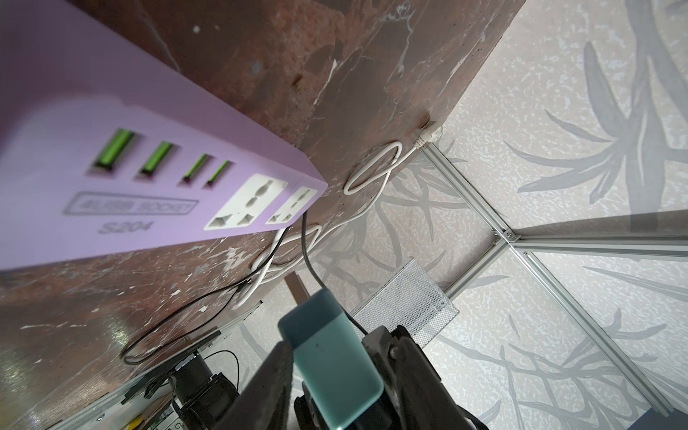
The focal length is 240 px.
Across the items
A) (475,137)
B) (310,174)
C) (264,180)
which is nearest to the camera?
(264,180)

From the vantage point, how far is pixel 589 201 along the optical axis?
18.04 inches

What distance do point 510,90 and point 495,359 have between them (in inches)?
28.04

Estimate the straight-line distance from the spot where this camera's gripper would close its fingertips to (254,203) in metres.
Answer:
0.07

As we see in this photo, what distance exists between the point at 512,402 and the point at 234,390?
2.588ft

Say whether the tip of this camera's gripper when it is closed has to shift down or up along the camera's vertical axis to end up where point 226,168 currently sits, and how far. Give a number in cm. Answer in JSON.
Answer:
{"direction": "up", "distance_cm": 6.5}

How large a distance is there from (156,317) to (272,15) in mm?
269

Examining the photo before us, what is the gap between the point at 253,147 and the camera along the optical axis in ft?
0.30

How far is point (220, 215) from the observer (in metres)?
0.10

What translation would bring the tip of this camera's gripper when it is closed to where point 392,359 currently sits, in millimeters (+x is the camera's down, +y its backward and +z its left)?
(34, -53, -30)

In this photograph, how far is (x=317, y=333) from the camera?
0.310 ft

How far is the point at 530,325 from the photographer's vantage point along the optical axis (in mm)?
733

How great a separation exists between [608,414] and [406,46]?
3.624 ft

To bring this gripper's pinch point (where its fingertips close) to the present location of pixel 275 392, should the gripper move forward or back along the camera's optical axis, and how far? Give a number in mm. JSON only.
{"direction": "back", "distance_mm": 22}

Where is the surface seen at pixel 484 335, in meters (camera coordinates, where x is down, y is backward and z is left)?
(0.352, -0.742, -0.438)

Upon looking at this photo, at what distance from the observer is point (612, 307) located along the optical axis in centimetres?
59.5

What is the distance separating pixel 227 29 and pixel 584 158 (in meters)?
0.56

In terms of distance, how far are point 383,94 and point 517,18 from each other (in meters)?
0.30

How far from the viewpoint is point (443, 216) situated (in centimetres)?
78.6

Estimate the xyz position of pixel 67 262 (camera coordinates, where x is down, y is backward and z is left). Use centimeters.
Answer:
(2.0, -10.7, 12.2)

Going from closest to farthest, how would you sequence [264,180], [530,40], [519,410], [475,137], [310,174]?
[264,180], [310,174], [530,40], [475,137], [519,410]

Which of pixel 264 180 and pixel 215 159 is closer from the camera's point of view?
pixel 215 159

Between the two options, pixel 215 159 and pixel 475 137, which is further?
pixel 475 137

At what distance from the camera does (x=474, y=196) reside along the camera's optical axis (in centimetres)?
75.7

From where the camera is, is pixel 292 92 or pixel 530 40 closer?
pixel 292 92

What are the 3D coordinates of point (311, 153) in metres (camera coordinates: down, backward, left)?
(-0.047, -0.199, 0.026)

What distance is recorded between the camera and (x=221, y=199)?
9.5 cm
